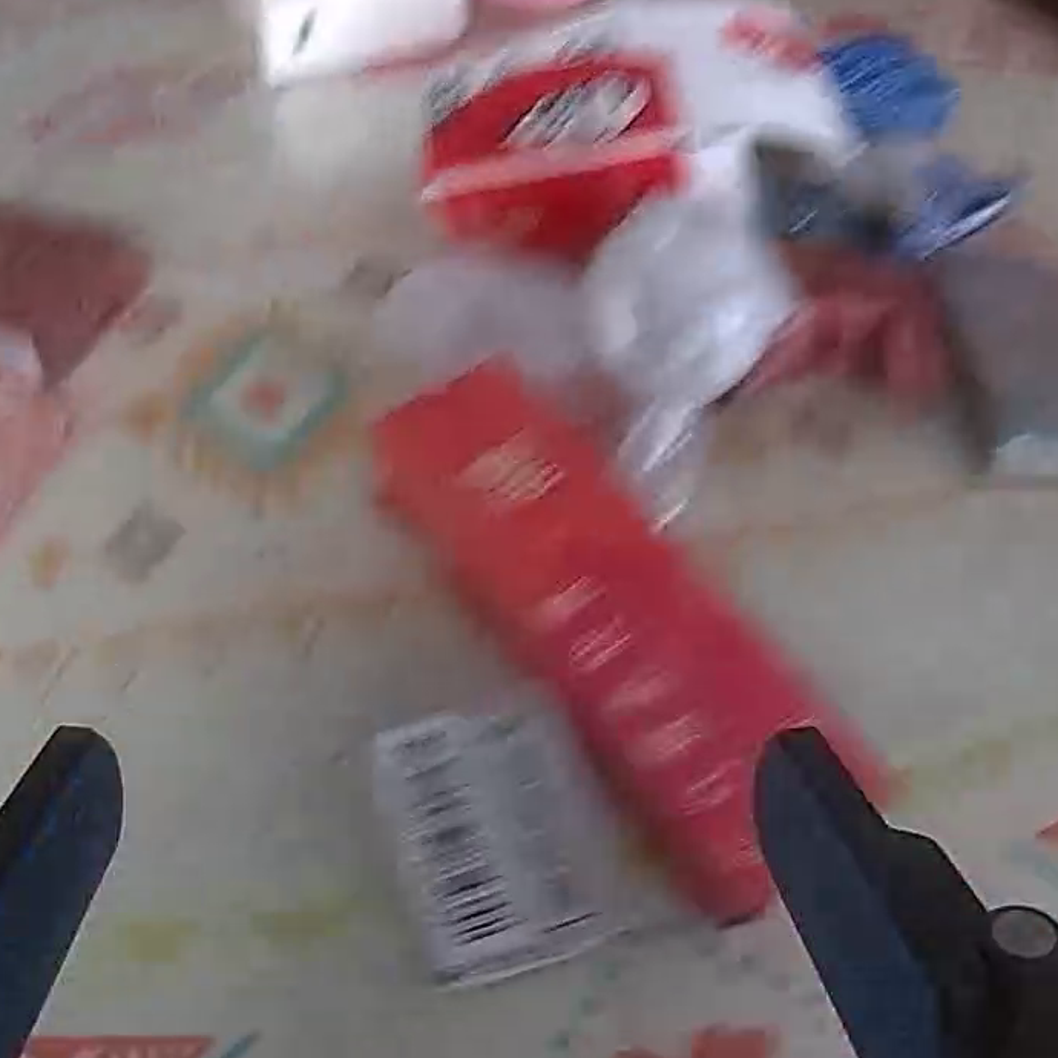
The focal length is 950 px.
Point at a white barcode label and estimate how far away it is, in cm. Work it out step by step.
Pixel: (492, 845)
Endpoints: (396, 869), (603, 805)
Size in pixels = sqrt((603 - 396)**2 + (869 - 805)**2) = 217 px
Actual size ~ 3.6 cm
Distance = focal length * actual size / size in pixels = 950 * 3.6 / 217 = 15.8 cm
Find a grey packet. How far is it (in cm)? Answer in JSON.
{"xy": [1044, 370], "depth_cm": 24.3}
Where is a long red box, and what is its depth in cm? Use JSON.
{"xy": [584, 630], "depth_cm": 18.3}
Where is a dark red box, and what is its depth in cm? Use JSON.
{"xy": [9, 285], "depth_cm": 27.2}
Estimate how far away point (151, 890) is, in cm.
17.8
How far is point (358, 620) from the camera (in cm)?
21.7
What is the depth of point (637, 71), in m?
0.253
